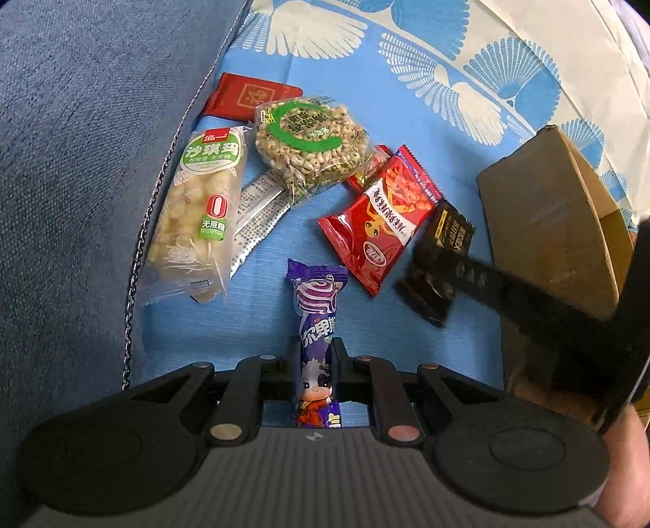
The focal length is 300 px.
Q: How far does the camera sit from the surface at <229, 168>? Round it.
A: Approx. 17 cm.
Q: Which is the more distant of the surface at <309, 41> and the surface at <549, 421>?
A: The surface at <309, 41>.
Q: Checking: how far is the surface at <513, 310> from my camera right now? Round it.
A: Approx. 12 cm.
